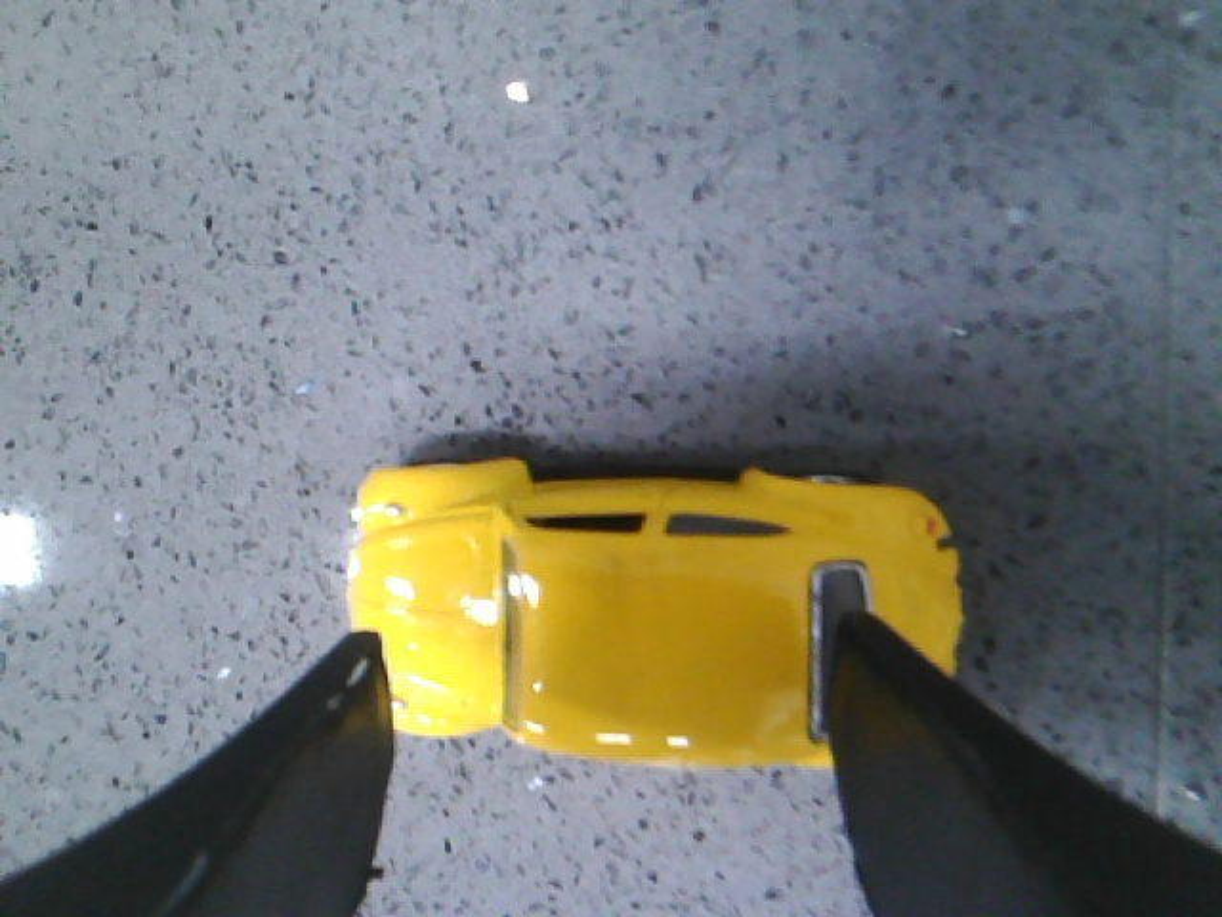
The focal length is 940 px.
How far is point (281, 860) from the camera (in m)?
0.08
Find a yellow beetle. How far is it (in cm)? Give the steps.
Location: (625, 619)
Edge pixels: (350, 602), (959, 626)
Size in the image = √((959 − 350)² + (626 − 602)²) = 609 px
Actual size ≈ 10.1 cm
Distance from the camera = focal length × actual size / size in the image = 940 × 10.1 / 609 = 15.6 cm
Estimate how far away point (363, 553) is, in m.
0.16
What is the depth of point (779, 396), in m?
0.17
